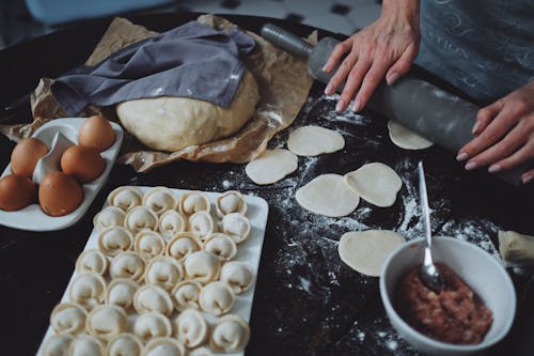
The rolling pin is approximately 6.1 centimetres in width.
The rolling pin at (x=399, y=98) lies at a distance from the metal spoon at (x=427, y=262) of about 25.5 centimetres.
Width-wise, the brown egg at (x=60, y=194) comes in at 4.8 centimetres.
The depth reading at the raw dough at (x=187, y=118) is 91.3 centimetres.
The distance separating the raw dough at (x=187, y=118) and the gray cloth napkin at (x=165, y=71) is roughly 9.2 centimetres.
